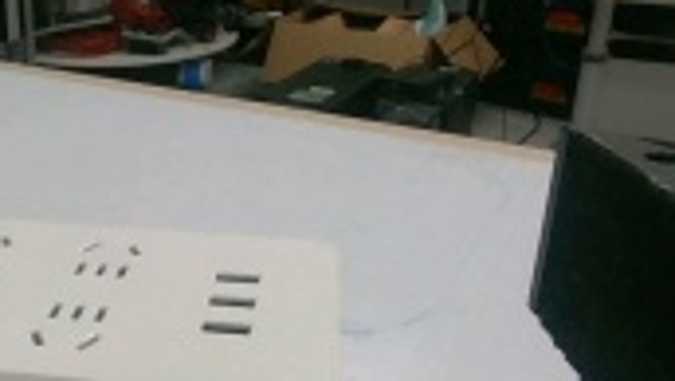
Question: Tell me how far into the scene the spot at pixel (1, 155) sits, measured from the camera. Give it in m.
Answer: 0.408m

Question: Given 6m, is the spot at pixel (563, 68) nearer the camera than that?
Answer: yes

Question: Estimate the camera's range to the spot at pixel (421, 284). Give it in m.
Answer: 0.317m

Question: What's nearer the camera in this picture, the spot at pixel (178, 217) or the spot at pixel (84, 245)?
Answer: the spot at pixel (84, 245)

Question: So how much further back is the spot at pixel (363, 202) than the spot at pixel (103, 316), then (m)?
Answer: 0.164m

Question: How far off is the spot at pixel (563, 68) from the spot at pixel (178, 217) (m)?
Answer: 2.612m

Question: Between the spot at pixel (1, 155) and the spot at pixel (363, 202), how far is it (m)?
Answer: 0.181m

